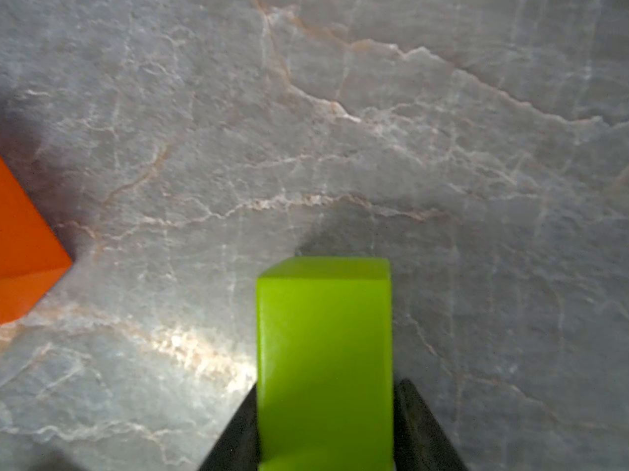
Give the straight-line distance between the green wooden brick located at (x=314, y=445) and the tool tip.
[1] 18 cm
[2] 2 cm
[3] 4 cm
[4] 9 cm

[2]

